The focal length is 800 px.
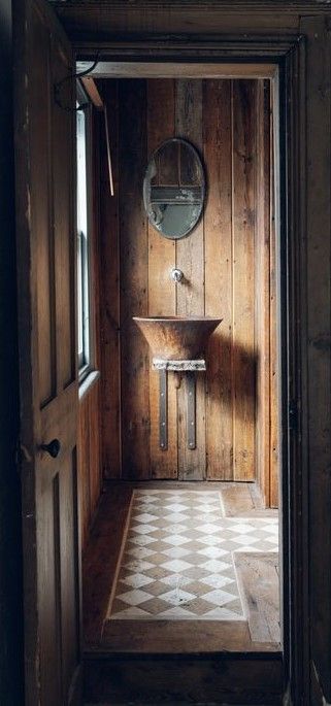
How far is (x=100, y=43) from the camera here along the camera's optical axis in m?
2.42

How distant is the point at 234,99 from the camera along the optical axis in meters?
5.11

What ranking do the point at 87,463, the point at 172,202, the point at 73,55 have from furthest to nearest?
the point at 172,202, the point at 87,463, the point at 73,55

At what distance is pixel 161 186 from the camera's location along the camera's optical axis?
516 centimetres

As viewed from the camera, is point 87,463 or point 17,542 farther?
point 87,463

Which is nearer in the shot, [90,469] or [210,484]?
[90,469]

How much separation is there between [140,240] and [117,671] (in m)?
3.07

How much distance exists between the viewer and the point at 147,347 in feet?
17.3

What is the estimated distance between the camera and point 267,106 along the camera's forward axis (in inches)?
179

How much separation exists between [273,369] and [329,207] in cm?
222

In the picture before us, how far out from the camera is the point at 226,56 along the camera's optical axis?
2.50 metres

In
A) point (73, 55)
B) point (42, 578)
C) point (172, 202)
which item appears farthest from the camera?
point (172, 202)

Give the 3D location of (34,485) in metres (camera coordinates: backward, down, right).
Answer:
(-1.86, 0.31, -0.30)

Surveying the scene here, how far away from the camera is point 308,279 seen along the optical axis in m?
2.42

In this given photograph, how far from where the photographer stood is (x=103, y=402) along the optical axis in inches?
207

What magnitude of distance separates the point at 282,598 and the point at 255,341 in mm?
2727

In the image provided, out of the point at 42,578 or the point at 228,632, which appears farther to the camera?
the point at 228,632

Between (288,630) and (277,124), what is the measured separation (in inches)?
64.0

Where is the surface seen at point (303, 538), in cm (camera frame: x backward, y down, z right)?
(-246, 57, 42)

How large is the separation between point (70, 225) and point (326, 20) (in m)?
0.98

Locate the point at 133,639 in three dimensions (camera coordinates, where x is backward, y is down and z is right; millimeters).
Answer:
(-2814, 1007, -112)

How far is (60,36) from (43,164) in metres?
0.46

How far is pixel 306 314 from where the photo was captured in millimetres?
2432
